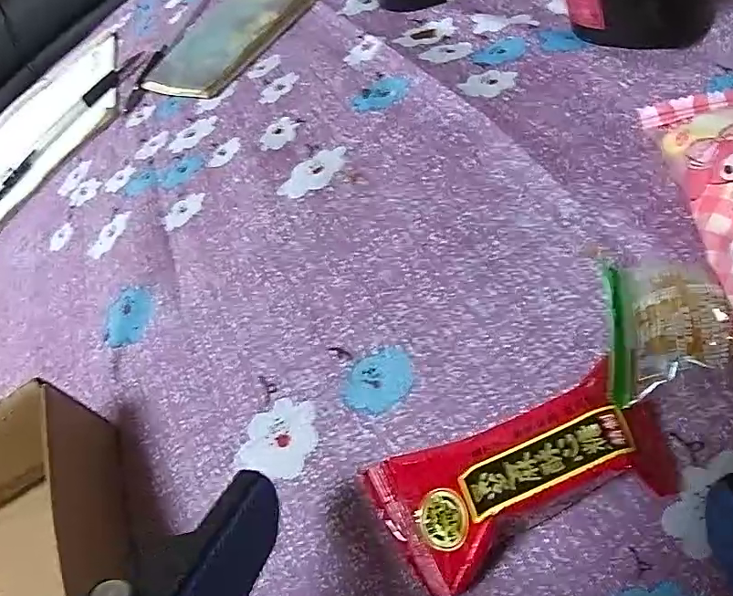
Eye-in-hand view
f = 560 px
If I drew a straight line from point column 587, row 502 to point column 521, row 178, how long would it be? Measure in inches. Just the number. 3.7
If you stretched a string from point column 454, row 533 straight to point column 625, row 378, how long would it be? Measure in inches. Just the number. 1.9
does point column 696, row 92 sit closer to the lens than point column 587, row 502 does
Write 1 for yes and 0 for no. 0
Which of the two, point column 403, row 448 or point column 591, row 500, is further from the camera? point column 403, row 448
